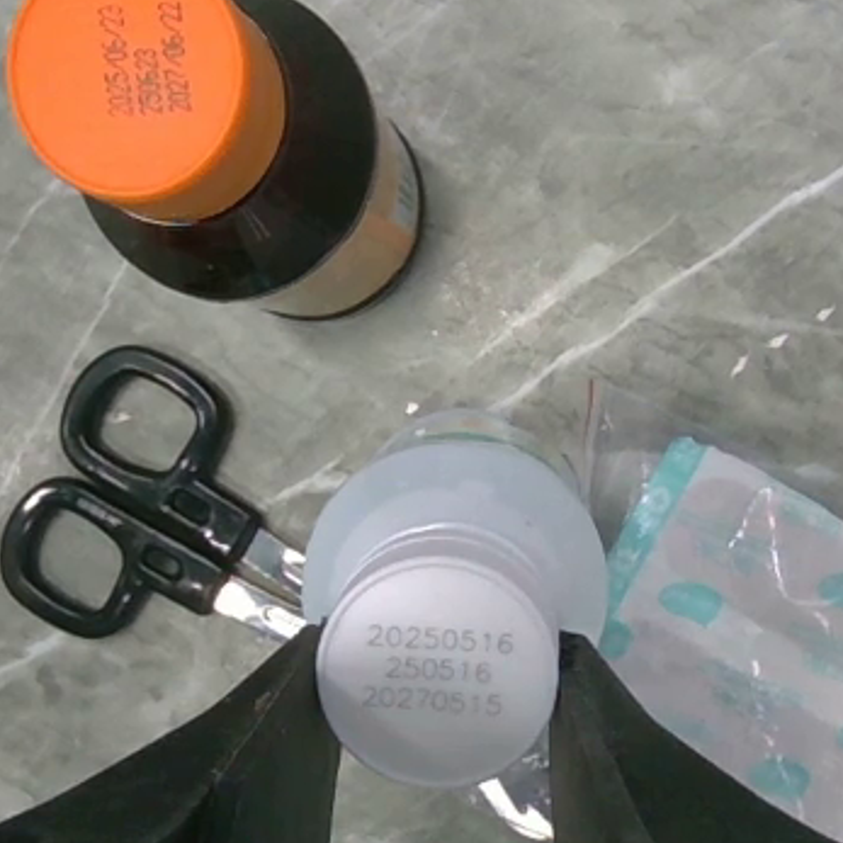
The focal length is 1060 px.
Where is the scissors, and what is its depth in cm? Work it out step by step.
Position in the image: (202, 555)
Endpoints: (153, 351), (153, 591)
Span in the image = 591 - 351 = 240 px
Real span ≈ 5.0 cm
Depth = focal length * real span / span in the image = 1060 * 5.0 / 240 = 22.1 cm
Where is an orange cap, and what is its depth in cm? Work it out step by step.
Position in the image: (144, 86)
Endpoints: (57, 173), (230, 0)
Span in the image = sqrt((230 - 57)^2 + (173 - 0)^2) = 245 px
Real span ≈ 2.8 cm
Depth = focal length * real span / span in the image = 1060 * 2.8 / 245 = 12.1 cm
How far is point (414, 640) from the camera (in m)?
0.123
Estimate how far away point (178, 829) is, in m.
0.077
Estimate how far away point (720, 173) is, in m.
0.209
